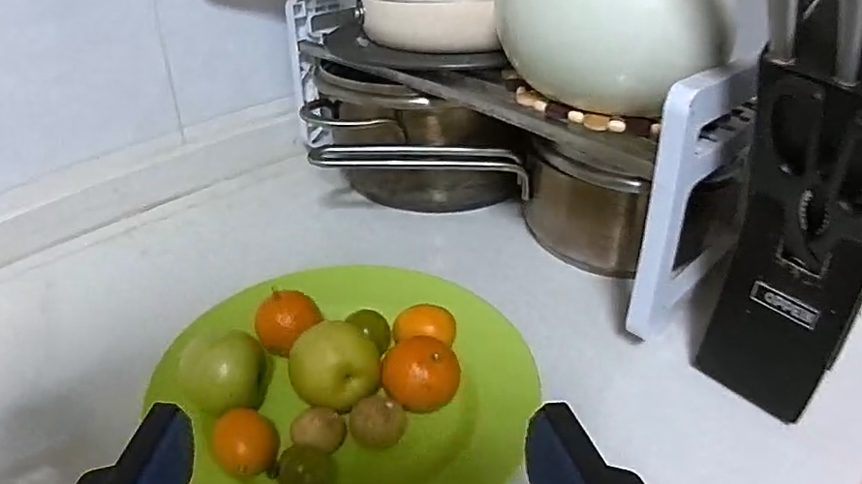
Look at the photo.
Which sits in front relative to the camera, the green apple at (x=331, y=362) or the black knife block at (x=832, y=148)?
black knife block

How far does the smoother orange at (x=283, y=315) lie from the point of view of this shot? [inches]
13.6

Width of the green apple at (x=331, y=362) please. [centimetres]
4.9

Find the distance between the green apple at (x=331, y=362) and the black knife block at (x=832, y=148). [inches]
10.4

